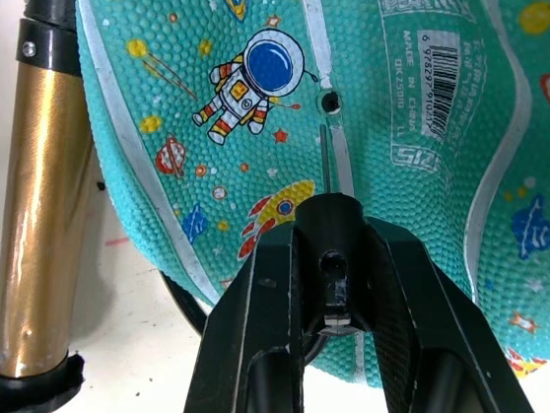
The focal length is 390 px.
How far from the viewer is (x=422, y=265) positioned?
0.071m

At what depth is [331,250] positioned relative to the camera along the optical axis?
0.276 ft

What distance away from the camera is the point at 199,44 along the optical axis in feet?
0.358

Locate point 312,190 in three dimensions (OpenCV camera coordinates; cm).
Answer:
(1.3, -0.5, 13.1)

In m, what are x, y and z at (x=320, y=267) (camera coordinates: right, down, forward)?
(0.010, 0.013, 0.084)

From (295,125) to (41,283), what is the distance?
0.411 ft

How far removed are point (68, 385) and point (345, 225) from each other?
166 millimetres

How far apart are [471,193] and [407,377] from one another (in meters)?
0.061

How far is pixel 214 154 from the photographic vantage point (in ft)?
0.400

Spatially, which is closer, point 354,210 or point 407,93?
point 354,210

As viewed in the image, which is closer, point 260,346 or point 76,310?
point 260,346

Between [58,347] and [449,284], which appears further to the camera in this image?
[58,347]

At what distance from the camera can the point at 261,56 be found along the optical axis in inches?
4.76

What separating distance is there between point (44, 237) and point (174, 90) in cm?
9.2

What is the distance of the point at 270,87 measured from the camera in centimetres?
12.5

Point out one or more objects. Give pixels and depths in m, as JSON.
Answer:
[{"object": "ball", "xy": [389, 92], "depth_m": 0.122}, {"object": "hand pump", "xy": [35, 190], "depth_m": 0.151}]

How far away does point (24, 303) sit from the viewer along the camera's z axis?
16.3 cm

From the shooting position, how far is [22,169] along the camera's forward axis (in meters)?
0.149
